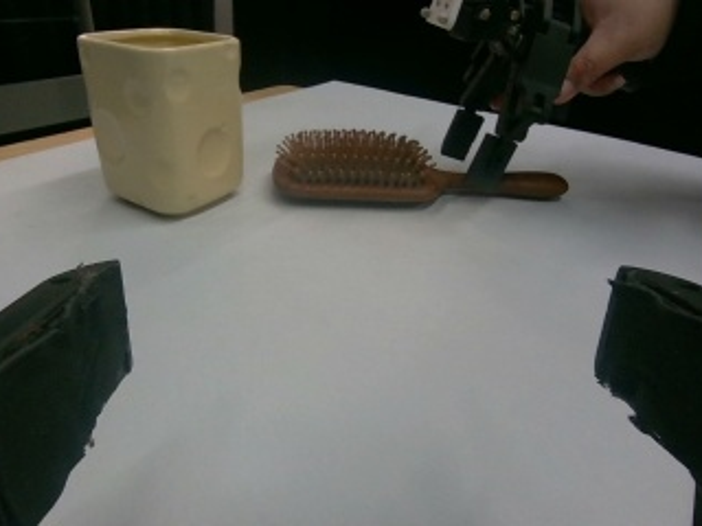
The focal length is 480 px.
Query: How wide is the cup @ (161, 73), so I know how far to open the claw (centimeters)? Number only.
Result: 9.7
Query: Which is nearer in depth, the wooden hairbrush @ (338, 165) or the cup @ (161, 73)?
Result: cup
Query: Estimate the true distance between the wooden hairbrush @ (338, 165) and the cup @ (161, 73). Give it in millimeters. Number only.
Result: 136
